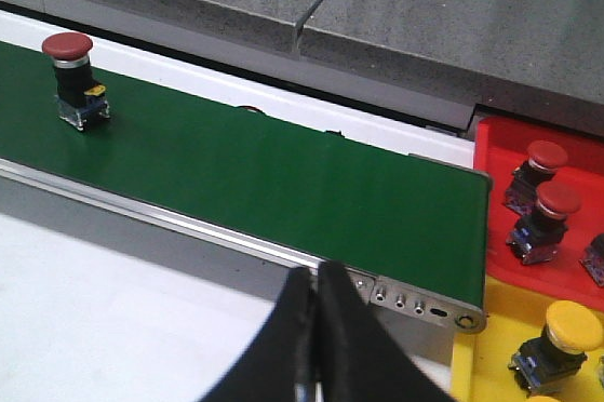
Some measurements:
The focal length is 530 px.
gripper opening for the yellow button at pixel column 576, row 329 (cm): 3.5
depth at the red button at pixel column 64, row 45 (cm): 42.8
